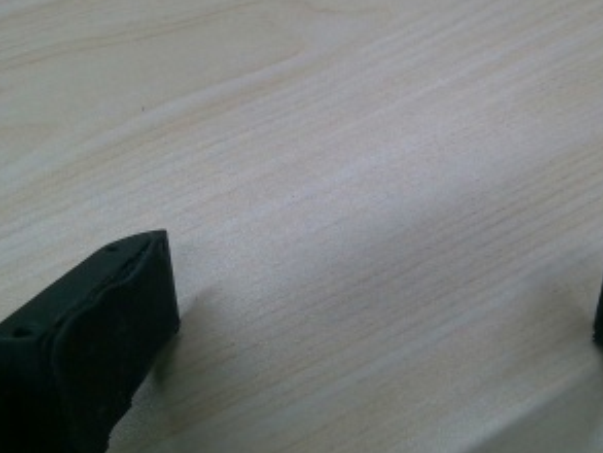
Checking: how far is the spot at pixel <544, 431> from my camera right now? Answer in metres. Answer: Maybe 0.09 metres.
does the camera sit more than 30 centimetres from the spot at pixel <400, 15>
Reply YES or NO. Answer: NO
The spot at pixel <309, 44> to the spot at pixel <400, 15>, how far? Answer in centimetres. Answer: It comes to 3 centimetres.
